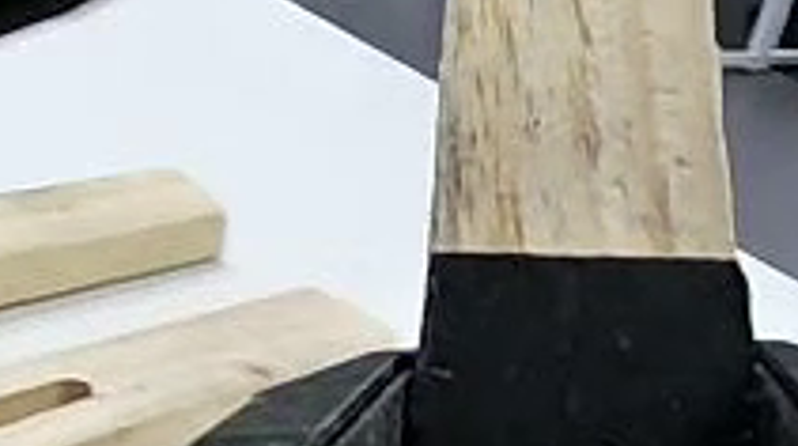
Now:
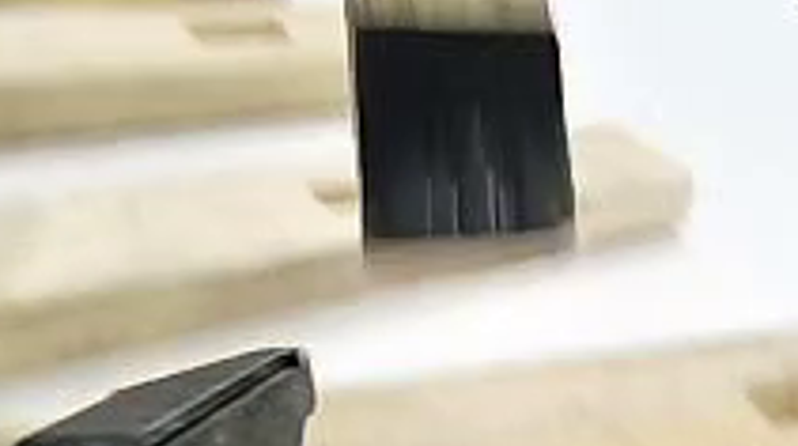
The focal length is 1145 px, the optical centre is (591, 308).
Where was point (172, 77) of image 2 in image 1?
out of view
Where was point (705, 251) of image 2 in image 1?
hidden
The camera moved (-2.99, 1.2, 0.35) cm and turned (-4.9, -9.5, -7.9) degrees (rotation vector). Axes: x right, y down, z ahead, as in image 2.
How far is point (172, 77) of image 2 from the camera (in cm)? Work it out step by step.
In image 1: out of view, so can't triangulate
Depth ≈ 30.7 cm
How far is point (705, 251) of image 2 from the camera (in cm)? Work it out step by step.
In image 1: hidden, so can't triangulate
Depth ≈ 35.5 cm
